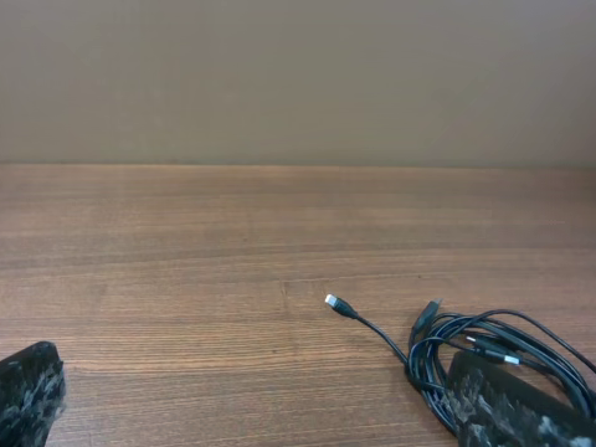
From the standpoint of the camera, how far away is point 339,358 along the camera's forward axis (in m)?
0.313

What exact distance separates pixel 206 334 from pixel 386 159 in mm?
454

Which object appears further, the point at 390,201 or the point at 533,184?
the point at 533,184

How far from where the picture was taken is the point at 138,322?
0.318 meters

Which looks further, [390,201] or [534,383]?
[390,201]

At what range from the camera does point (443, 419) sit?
275mm

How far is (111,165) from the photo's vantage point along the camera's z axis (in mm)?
565

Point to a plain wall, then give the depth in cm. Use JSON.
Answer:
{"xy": [260, 75], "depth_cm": 56.0}

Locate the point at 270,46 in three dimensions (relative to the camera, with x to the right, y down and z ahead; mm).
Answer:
(-39, -240, 544)

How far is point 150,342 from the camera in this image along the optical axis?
302 millimetres

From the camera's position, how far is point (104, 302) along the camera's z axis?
0.333 m

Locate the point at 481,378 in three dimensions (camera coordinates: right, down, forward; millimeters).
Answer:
(37, 32, 86)

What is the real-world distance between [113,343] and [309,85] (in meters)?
0.436

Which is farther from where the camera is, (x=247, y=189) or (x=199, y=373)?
(x=247, y=189)

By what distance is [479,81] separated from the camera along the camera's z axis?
62.6cm

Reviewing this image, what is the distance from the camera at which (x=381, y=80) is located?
23.49 inches

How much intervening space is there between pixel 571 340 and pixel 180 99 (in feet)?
1.708

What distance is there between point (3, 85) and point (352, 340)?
54.6 centimetres
